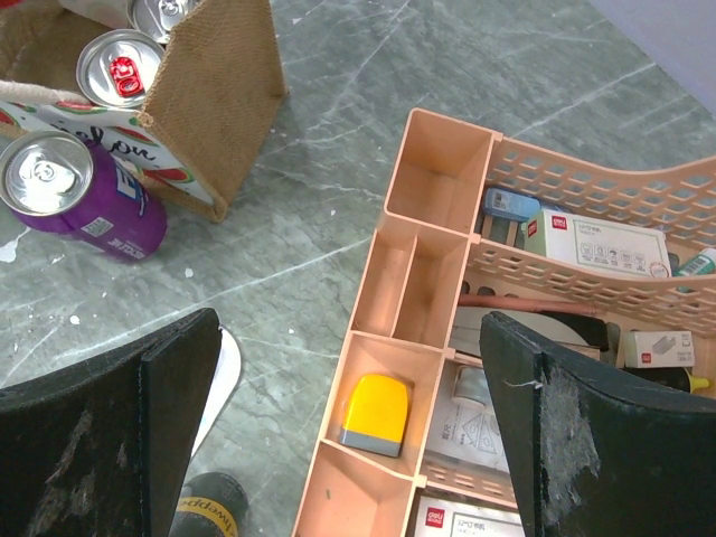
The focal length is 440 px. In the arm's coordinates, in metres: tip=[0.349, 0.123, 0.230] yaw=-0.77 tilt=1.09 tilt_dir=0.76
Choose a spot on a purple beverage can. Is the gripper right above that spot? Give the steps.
Purple beverage can: at (63, 185)
Spot straight below the gripper: (338, 339)
Error right in the picture ≈ -0.166 m
Error up in the picture ≈ 0.082 m
Picture right, in the arm's axes = (cos(yaw), sin(yaw)) = (cos(-0.77), sin(-0.77)) = (0.718, -0.696)
Picture up, in the arm's axes = (-sin(yaw), cos(yaw)) = (0.696, 0.718)
Move = error right × picture right + error up × picture up = -0.166 × (0.718, -0.696) + 0.082 × (0.696, 0.718) = (-0.062, 0.174) m
Target = tip + move = (0.349, 0.123) + (-0.062, 0.174) = (0.287, 0.297) m
Length of the move = √((-0.062)² + 0.174²) = 0.185 m
Lined up (within 0.02 m)? 0.185 ≥ 0.02, so no
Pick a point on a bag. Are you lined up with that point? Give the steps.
Bag: at (197, 131)
Spot straight below the gripper: (338, 339)
Error right in the picture ≈ -0.098 m
Error up in the picture ≈ 0.128 m
Picture right, in the arm's axes = (cos(yaw), sin(yaw)) = (cos(-0.77), sin(-0.77)) = (0.718, -0.696)
Picture up, in the arm's axes = (-sin(yaw), cos(yaw)) = (0.696, 0.718)
Move = error right × picture right + error up × picture up = -0.098 × (0.718, -0.696) + 0.128 × (0.696, 0.718) = (0.019, 0.160) m
Target = tip + move = (0.349, 0.123) + (0.019, 0.160) = (0.368, 0.283) m
Length of the move = √(0.019² + 0.160²) = 0.161 m
Lined up (within 0.02 m)? 0.161 ≥ 0.02, so no
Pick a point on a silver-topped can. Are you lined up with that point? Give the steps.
Silver-topped can: at (118, 66)
Spot straight below the gripper: (338, 339)
Error right in the picture ≈ -0.134 m
Error up in the picture ≈ 0.148 m
Picture right, in the arm's axes = (cos(yaw), sin(yaw)) = (cos(-0.77), sin(-0.77)) = (0.718, -0.696)
Picture up, in the arm's axes = (-sin(yaw), cos(yaw)) = (0.696, 0.718)
Move = error right × picture right + error up × picture up = -0.134 × (0.718, -0.696) + 0.148 × (0.696, 0.718) = (0.007, 0.200) m
Target = tip + move = (0.349, 0.123) + (0.007, 0.200) = (0.356, 0.323) m
Length of the move = √(0.007² + 0.200²) = 0.200 m
Lined up (within 0.02 m)? 0.200 ≥ 0.02, so no
